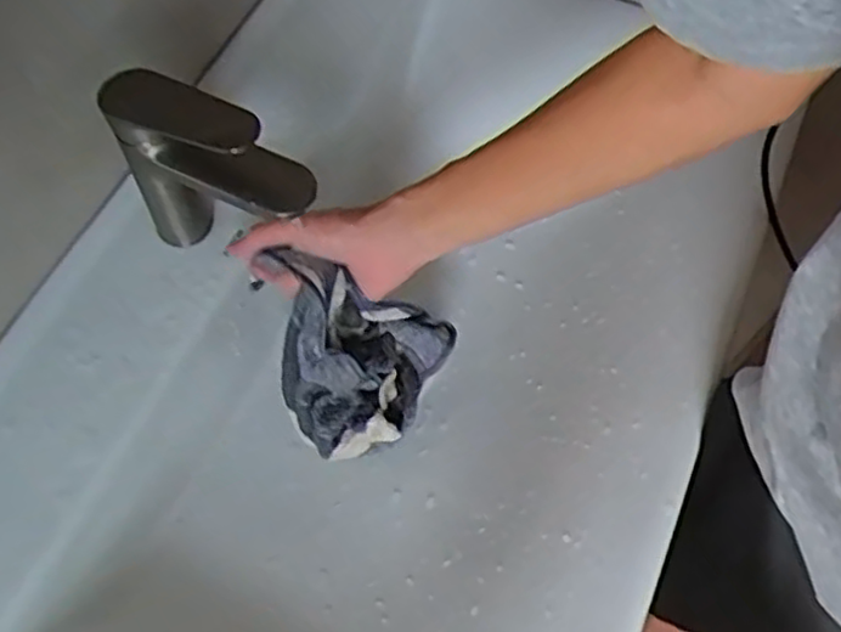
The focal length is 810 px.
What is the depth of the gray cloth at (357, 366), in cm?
64.7
